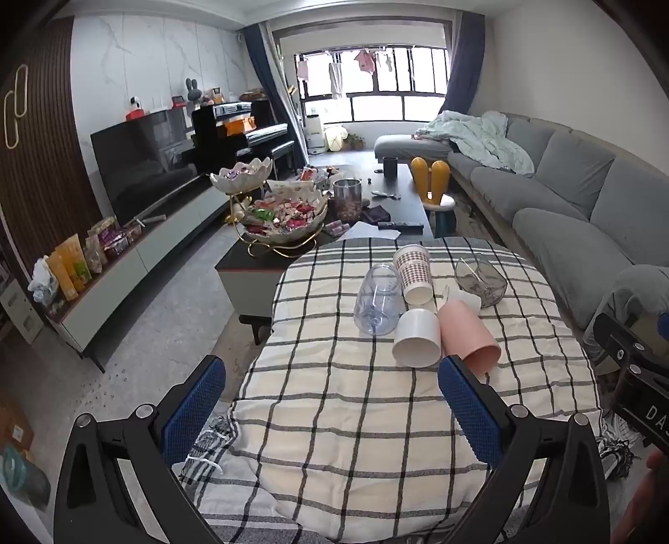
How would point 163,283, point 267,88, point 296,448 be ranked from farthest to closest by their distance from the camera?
1. point 267,88
2. point 163,283
3. point 296,448

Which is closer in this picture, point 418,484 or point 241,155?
point 418,484

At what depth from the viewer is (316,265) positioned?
1.851 feet

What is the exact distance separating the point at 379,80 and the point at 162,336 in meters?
4.81

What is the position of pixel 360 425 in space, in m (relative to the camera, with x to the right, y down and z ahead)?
(0.036, 0.177, 0.286)

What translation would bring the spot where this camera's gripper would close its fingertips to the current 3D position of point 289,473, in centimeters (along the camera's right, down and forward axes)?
(-4.9, 18.8, 11.0)

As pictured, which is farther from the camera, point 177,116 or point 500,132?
point 500,132

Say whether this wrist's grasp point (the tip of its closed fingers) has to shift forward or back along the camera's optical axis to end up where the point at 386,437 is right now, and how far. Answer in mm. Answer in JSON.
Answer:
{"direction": "forward", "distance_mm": 139}

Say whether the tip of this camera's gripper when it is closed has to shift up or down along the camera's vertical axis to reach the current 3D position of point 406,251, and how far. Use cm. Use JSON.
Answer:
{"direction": "up", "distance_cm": 9.4}

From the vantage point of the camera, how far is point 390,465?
9.43 inches

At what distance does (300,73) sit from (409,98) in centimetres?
197.3

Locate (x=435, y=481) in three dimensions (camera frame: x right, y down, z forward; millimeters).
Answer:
(119, 226, 211)

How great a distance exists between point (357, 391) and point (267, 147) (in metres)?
2.82

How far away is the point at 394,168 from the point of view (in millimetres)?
1362

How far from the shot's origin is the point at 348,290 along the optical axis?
489 mm

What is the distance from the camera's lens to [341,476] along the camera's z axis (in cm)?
23.4

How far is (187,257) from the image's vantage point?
1.72 m

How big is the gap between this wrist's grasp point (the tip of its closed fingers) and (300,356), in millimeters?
267

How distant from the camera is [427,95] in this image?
347.0 cm

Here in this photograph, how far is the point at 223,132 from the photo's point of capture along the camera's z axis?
6.575 ft

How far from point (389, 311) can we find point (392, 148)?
7.950ft

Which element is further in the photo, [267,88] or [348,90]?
[348,90]

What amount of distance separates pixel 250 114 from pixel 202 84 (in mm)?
809

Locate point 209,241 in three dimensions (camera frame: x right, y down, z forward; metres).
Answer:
(-0.981, -0.341, 1.877)

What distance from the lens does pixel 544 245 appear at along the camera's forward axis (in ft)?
2.45

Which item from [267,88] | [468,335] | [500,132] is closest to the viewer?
[468,335]

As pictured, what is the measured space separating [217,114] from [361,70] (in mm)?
2344
